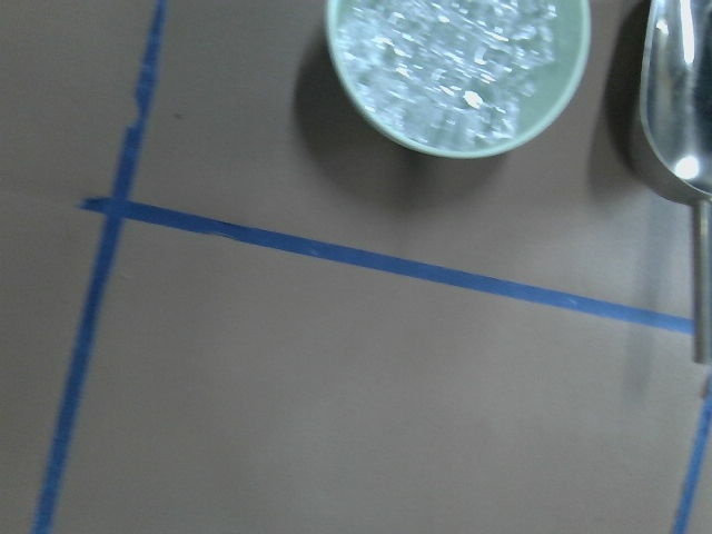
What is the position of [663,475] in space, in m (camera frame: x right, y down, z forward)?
(0.210, 0.144, 0.351)

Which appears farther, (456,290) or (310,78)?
(456,290)

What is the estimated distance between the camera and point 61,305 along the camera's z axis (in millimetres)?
285

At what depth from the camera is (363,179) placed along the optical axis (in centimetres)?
30.9

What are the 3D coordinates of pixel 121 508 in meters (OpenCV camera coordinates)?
(-0.135, 0.140, 0.295)

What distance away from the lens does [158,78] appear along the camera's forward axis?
287mm

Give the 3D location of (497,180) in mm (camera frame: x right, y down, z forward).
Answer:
(88, -53, 322)

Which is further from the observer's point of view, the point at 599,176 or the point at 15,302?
the point at 599,176

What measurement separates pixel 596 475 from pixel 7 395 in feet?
1.20

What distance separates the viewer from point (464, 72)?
0.29 m

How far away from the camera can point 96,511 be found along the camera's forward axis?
29.3cm

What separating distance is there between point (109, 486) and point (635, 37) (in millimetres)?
425

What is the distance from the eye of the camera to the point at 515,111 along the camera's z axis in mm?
288

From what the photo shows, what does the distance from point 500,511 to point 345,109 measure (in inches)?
10.71

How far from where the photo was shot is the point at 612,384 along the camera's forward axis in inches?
13.45

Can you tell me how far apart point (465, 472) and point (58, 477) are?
0.789 ft

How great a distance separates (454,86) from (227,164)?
0.14 meters

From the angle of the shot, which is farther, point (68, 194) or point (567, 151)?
point (567, 151)

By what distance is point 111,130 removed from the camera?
285 mm

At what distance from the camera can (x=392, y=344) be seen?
0.32 m

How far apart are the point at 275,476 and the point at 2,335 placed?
0.17 metres
